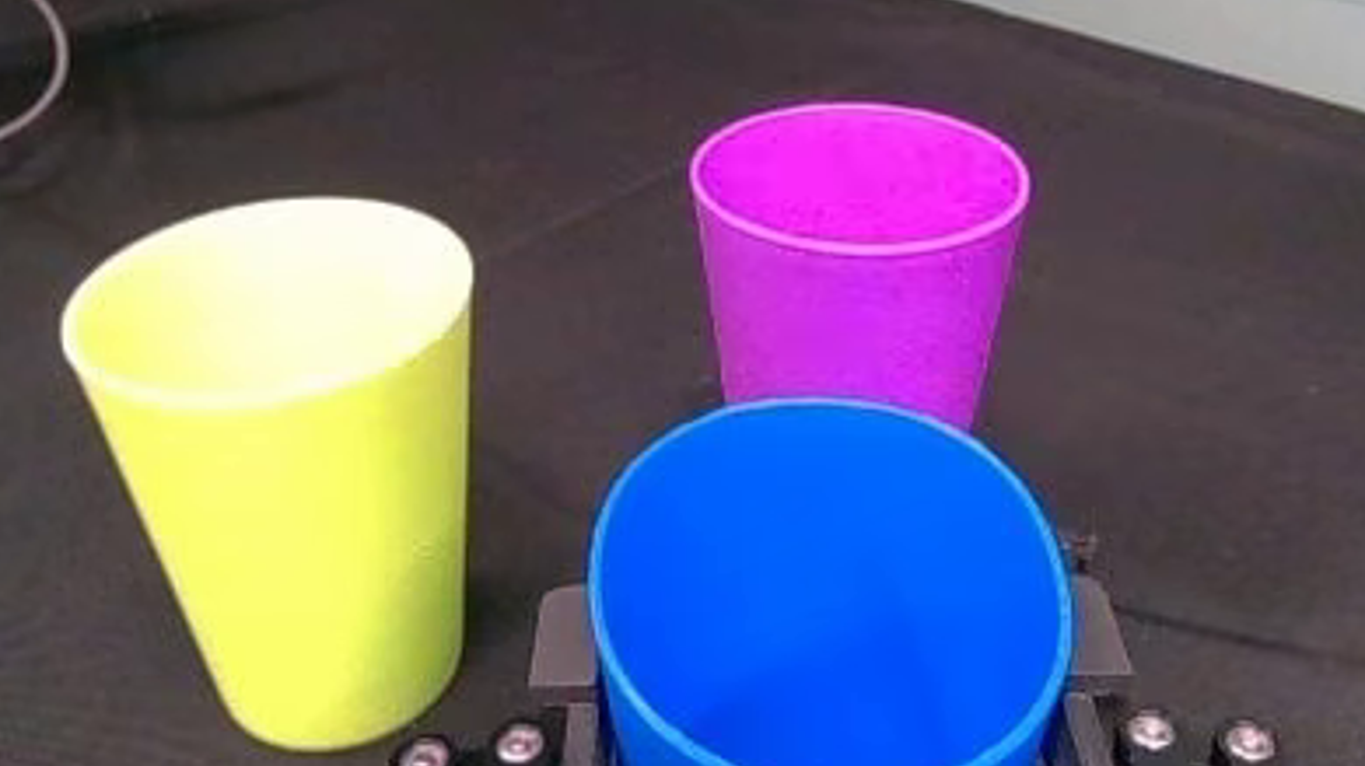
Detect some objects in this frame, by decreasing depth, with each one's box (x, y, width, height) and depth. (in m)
1. purple plastic cup: [690, 101, 342, 329], 0.238 m
2. yellow plastic cup: [60, 196, 412, 556], 0.194 m

